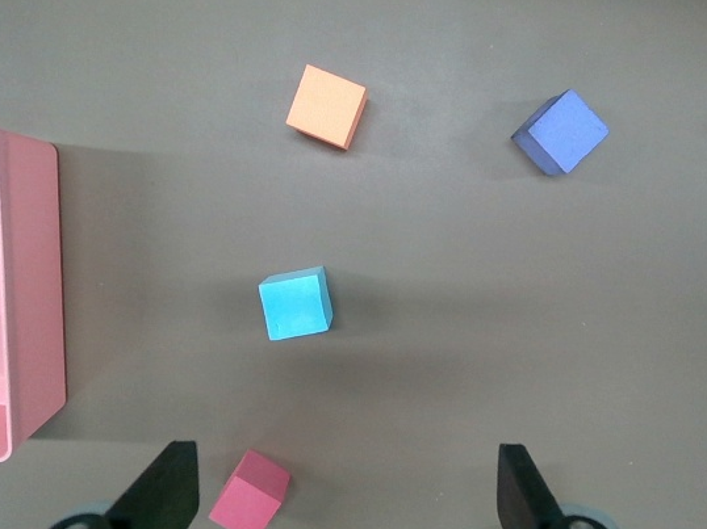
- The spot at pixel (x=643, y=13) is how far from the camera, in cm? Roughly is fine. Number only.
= 52
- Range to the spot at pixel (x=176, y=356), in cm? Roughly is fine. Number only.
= 60
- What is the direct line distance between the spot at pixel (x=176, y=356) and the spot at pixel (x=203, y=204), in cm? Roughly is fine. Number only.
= 18
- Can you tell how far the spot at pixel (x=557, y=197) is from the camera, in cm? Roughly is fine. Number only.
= 55
